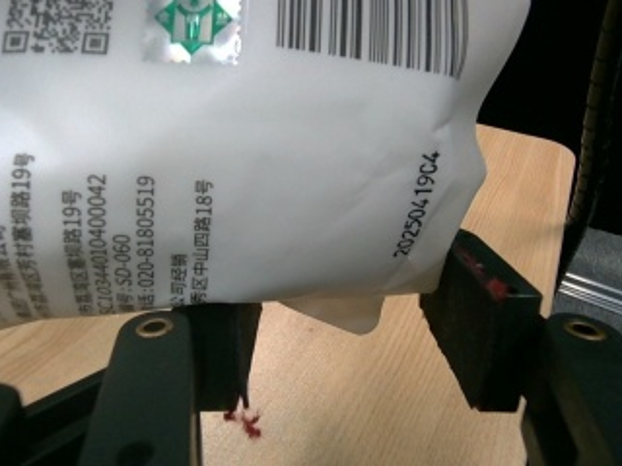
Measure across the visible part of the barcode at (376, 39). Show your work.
Real size ≈ 3.0 cm
Opposite edges: (276, 39), (465, 39)
Size in pixels = 465 - 276 = 189 px
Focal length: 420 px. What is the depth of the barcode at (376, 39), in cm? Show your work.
Distance from the camera = focal length × real size / size in pixels = 420 × 3.0 / 189 = 6.7 cm
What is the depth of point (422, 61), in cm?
6.6
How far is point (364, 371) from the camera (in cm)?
17.8
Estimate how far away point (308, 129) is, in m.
0.063
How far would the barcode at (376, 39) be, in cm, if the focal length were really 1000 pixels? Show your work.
Distance from the camera = focal length × real size / size in pixels = 1000 × 3.0 / 189 = 15.9 cm
